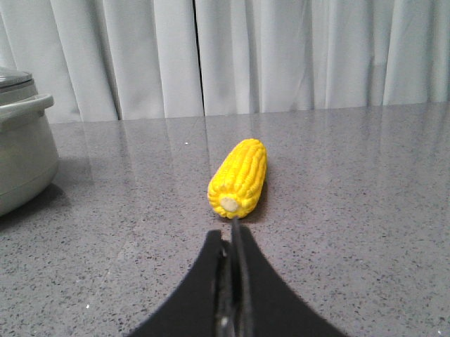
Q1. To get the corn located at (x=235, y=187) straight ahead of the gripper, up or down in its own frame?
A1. down

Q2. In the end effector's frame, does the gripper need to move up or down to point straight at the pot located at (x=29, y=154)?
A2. down

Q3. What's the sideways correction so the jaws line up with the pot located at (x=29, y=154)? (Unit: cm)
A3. 21.3 left

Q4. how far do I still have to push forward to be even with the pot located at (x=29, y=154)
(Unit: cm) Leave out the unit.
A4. 25.5

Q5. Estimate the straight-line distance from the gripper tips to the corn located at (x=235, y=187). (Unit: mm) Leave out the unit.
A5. 206

